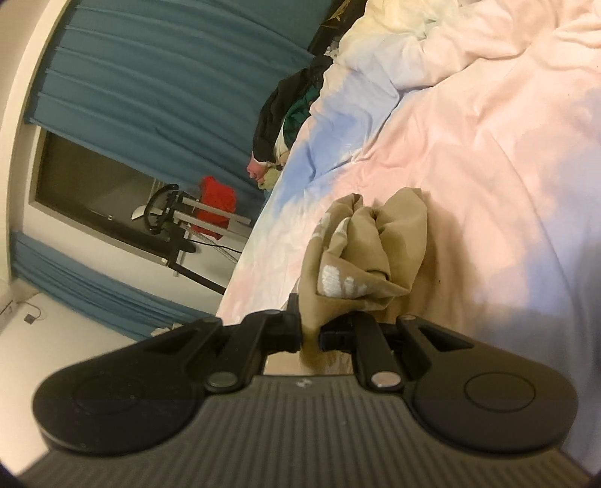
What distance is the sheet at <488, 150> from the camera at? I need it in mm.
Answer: around 184 millimetres
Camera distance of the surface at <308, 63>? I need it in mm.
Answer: around 1306 millimetres
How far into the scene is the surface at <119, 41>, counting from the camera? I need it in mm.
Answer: around 1020 millimetres
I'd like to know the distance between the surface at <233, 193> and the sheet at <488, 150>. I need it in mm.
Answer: around 1242 millimetres
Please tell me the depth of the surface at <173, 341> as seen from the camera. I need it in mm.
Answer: around 69 millimetres
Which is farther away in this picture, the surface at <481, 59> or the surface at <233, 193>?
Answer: the surface at <233, 193>
